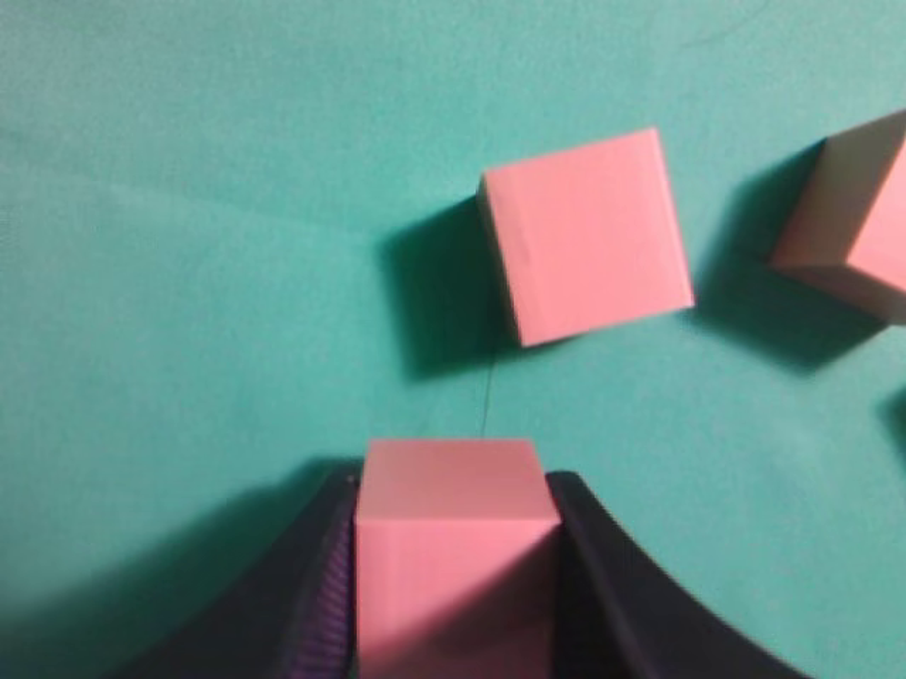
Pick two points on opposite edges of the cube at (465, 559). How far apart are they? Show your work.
Physical size ~ 2.9 cm
Opposite edges: (356, 559), (555, 559)
Size in pixels = 555 - 356 = 199 px
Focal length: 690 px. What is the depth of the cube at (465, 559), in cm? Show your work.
Distance = focal length * physical size / size in pixels = 690 * 2.9 / 199 = 10.1 cm
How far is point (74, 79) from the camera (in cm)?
14.7
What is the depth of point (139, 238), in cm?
14.8
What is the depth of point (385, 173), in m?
0.147
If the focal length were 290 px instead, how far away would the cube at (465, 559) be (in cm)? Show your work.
Distance = focal length * physical size / size in pixels = 290 * 2.9 / 199 = 4.2 cm
